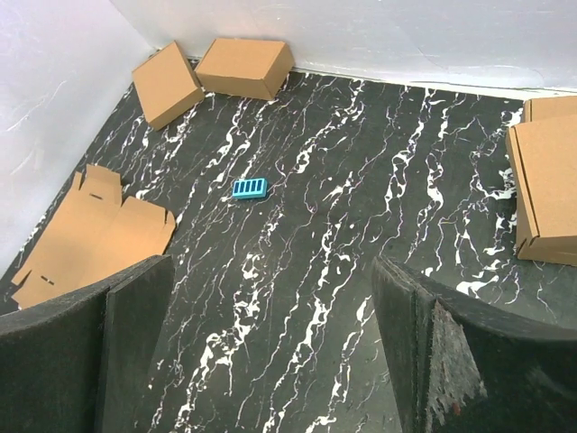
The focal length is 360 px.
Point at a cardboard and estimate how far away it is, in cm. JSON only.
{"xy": [247, 68], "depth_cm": 66.4}
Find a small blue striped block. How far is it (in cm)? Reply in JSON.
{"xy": [249, 188], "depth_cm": 59.8}
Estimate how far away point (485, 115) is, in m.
0.506
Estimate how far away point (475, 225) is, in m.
0.453
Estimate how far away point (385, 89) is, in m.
0.590
